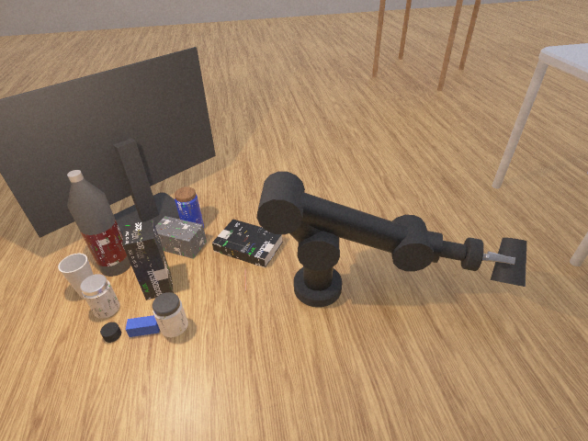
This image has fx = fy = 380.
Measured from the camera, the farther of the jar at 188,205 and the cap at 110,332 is the jar.
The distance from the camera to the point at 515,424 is 74.6 centimetres.
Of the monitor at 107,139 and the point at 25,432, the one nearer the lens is the point at 25,432.
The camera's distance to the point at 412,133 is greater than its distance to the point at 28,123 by 76.9 centimetres.
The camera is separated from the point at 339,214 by 84.6 centimetres.
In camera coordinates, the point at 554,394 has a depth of 78.9 centimetres.
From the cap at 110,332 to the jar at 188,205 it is 39.3 centimetres.
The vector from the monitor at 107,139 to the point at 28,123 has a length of 18.6 centimetres.
